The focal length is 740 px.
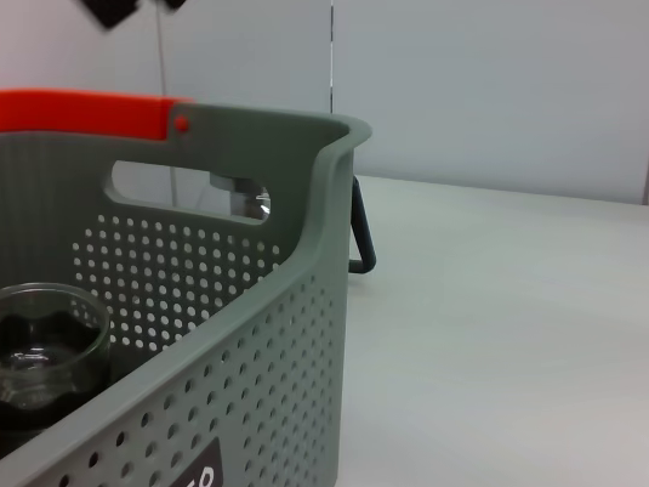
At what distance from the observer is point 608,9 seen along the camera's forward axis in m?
0.816

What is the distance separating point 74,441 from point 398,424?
29.9 cm

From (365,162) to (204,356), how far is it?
0.771 m

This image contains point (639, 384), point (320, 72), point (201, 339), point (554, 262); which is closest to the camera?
point (201, 339)

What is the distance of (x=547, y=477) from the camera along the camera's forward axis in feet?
1.327

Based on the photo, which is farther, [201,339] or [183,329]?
[183,329]

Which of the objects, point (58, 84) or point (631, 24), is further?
point (631, 24)

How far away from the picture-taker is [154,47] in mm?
592

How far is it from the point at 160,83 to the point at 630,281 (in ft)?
1.421

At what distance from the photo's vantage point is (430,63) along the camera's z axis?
0.903m

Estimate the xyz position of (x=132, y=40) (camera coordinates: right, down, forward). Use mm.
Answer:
(-146, -155, 565)

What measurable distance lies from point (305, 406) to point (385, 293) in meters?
0.311

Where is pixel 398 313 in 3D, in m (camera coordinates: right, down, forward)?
(0.059, 0.056, 0.589)

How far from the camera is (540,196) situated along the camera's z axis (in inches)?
34.74

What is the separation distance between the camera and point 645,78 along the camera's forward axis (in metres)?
0.825

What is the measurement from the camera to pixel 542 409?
46.5 cm

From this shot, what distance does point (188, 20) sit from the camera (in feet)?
2.075

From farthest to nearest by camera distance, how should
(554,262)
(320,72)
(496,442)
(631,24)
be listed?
(320,72) → (631,24) → (554,262) → (496,442)

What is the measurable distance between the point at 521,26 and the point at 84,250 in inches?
23.60

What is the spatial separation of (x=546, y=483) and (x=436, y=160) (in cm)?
58.9

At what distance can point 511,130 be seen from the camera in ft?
2.936

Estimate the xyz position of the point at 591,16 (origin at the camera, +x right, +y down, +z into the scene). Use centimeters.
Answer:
(29.0, -24.7, 82.4)

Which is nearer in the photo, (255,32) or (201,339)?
(201,339)
